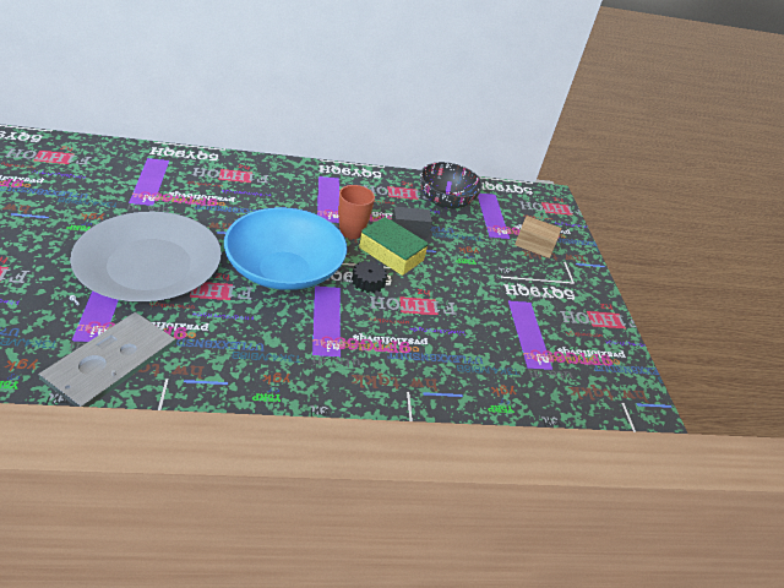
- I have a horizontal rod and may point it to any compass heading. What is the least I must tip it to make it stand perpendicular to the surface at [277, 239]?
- 57°
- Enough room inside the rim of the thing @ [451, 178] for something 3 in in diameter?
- yep
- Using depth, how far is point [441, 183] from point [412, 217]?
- 7 in
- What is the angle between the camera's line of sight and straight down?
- 48°
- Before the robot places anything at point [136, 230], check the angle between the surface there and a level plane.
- 25°
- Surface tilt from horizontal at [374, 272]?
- 1°
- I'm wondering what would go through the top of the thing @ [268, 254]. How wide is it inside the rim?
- 7 in
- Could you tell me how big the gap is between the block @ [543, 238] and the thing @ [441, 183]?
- 4 in
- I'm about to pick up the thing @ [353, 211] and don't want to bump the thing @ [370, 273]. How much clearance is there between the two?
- 3 in
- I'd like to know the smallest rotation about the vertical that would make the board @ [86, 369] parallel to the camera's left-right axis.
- 57°
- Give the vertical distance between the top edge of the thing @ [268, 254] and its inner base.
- 2 in
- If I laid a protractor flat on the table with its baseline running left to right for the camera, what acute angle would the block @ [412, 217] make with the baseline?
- 5°
